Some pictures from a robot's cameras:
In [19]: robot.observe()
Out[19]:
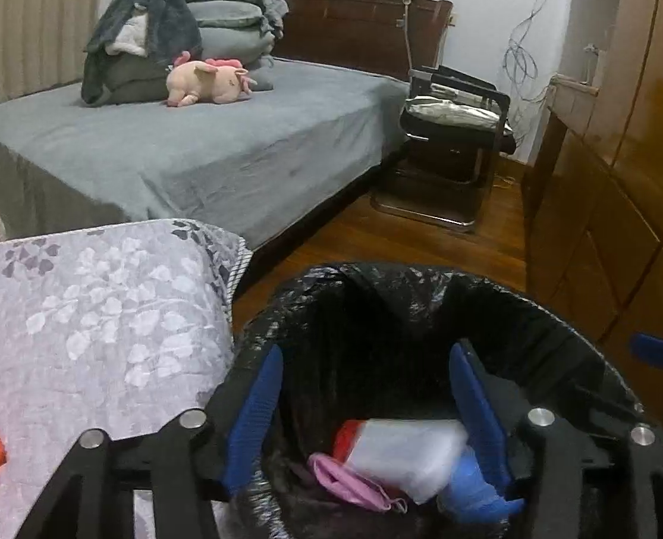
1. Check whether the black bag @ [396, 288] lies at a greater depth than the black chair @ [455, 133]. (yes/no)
No.
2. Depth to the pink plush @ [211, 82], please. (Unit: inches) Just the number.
41
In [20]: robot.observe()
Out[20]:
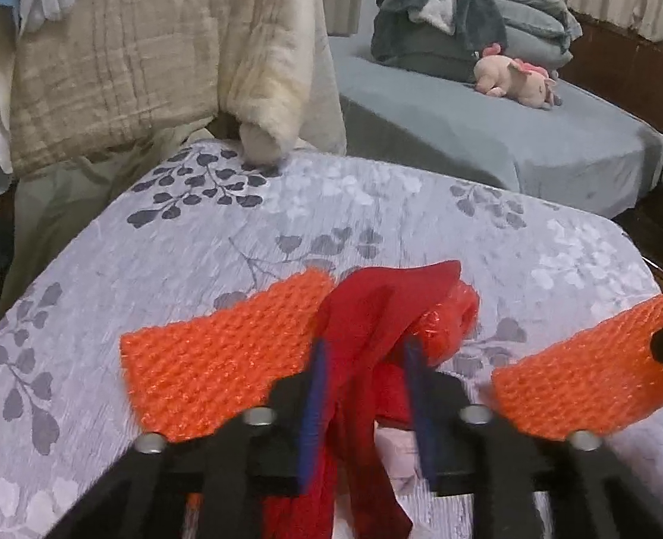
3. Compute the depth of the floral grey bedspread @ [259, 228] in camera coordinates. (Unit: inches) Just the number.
12
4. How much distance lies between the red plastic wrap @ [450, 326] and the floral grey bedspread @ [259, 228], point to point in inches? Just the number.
7
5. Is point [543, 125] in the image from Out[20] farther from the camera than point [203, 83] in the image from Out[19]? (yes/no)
No.
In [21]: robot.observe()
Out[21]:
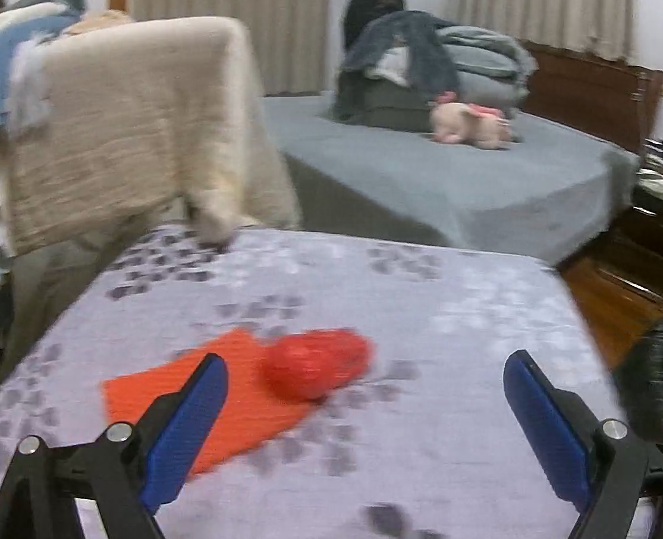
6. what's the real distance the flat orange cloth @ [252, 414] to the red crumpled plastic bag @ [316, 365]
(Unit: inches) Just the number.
2
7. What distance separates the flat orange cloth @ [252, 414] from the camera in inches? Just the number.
9
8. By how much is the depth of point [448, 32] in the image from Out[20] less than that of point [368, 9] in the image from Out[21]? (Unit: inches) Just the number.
47
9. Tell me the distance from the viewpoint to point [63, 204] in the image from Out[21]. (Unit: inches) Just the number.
15
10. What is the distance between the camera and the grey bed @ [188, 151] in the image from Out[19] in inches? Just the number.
27
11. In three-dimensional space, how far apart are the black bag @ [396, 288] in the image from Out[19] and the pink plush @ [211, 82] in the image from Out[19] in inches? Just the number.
42
